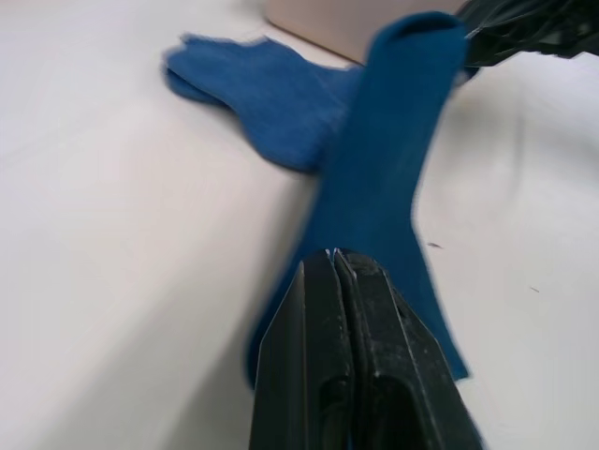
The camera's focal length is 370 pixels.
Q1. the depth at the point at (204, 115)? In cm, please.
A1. In this image, the depth of the point at (204, 115) is roughly 26.0 centimetres.

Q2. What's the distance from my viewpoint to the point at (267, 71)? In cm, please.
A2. The camera is separated from the point at (267, 71) by 26.7 centimetres.

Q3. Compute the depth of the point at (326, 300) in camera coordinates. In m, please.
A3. The point at (326, 300) lies at roughly 0.067 metres from the camera.

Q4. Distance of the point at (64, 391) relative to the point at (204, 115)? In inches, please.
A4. Measured point to point, the point at (204, 115) and the point at (64, 391) are 7.4 inches apart.

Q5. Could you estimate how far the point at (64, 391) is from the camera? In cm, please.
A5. The point at (64, 391) appears at a camera distance of 13.6 centimetres.

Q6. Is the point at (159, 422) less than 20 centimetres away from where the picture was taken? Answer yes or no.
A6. Yes

